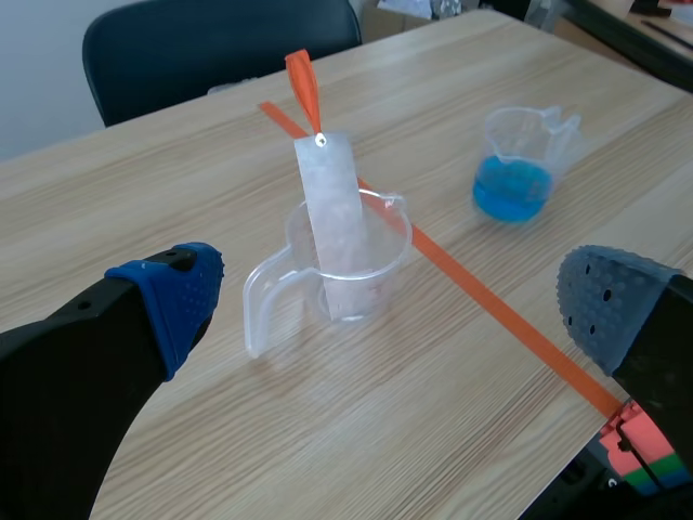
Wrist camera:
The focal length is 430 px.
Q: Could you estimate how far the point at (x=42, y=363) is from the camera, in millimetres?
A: 64 mm
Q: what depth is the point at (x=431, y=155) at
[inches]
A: 20.3 in
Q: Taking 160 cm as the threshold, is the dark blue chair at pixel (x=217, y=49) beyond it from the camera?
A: No
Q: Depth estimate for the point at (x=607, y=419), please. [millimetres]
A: 316 mm
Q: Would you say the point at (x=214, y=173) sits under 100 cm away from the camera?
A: Yes
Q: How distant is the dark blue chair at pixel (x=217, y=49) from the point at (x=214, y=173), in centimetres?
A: 31.0 cm
